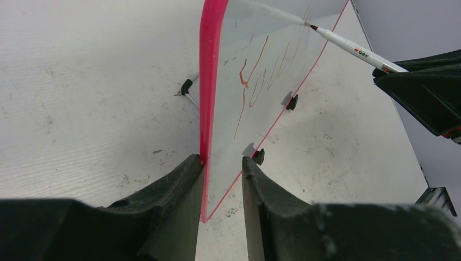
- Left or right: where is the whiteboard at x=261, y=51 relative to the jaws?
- Right.
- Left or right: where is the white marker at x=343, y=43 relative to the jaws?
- Right.
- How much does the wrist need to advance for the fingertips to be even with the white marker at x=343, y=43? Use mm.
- 127 millimeters.
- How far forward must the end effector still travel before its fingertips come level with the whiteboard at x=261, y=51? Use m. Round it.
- 0.05 meters.
